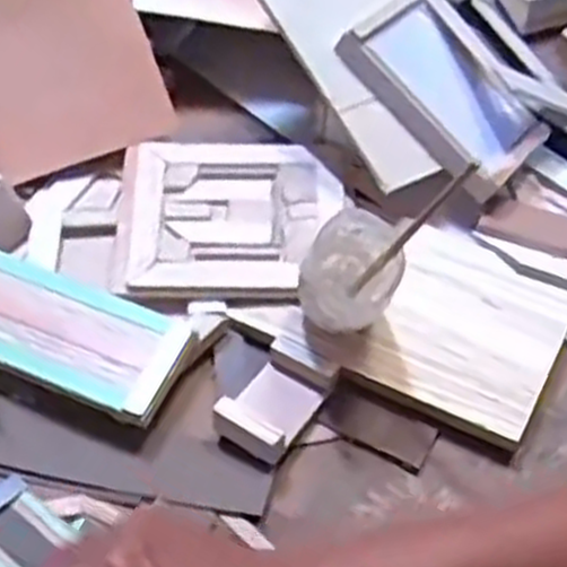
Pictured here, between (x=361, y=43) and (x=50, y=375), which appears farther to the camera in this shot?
(x=361, y=43)

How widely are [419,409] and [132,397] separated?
0.195 metres

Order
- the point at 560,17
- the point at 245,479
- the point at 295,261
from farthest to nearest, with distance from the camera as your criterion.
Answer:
the point at 560,17 → the point at 295,261 → the point at 245,479

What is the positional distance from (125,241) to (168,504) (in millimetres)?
202

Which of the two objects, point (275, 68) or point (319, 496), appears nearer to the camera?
point (319, 496)

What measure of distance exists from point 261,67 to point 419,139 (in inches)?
6.45

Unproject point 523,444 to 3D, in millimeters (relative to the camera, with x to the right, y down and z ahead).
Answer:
(165, 110, 595)

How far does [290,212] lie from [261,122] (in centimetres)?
13.7

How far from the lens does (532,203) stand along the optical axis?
28.46 inches

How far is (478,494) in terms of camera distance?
0.587 metres

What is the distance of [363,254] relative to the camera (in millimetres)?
633

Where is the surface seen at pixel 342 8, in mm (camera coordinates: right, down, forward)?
(47, -212, 717)

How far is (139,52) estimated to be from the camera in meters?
0.735

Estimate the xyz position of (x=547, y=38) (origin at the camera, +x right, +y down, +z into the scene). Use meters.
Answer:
(0.231, -0.213, 0.788)

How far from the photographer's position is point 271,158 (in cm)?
71.9

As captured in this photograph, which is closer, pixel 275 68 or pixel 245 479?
pixel 245 479

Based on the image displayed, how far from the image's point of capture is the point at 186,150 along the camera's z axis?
2.378ft

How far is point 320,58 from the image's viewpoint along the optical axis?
0.694 meters

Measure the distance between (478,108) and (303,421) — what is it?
0.981 ft

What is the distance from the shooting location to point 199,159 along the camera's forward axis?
720 millimetres

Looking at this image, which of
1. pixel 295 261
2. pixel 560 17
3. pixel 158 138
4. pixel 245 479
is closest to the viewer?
pixel 245 479

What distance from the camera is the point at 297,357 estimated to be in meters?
0.621

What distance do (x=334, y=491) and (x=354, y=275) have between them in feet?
0.519
